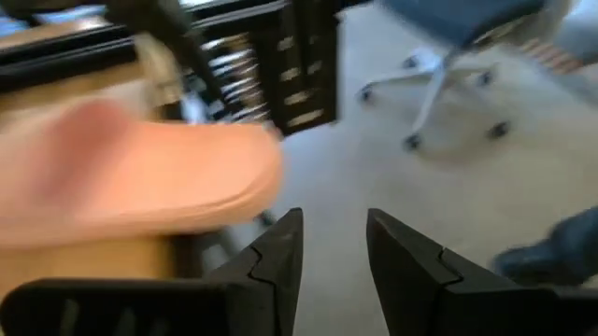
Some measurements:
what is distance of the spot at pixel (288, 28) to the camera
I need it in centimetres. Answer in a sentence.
Measured from the camera, the spot at pixel (288, 28) is 37.4 cm away.

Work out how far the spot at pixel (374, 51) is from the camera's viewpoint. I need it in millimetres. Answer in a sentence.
From the viewpoint of this photo, the spot at pixel (374, 51) is 1776 mm away.

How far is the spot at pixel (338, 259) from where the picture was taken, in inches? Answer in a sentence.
Looking through the camera, the spot at pixel (338, 259) is about 40.2 in away.

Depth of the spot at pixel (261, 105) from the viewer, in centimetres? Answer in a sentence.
In this image, the depth of the spot at pixel (261, 105) is roughly 44.4 cm.

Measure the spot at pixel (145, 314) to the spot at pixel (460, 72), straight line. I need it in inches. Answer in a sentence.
The estimated distance from the spot at pixel (460, 72) to the spot at pixel (145, 314) is 65.5 in.

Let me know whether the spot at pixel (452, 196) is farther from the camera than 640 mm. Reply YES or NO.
YES.

